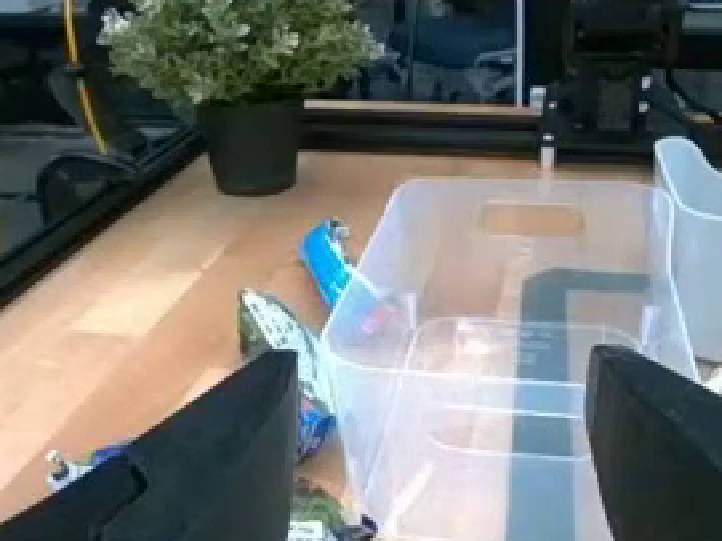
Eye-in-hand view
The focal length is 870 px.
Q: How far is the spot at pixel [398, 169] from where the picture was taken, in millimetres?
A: Around 738 millimetres
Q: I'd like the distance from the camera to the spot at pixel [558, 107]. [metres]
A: Around 0.797 metres
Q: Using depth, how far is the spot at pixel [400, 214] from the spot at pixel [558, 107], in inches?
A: Around 15.9 inches
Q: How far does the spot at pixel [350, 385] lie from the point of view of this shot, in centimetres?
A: Around 29.8 centimetres
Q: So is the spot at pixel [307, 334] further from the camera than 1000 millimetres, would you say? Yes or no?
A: No
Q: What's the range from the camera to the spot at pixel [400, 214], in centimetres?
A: Around 44.7 centimetres
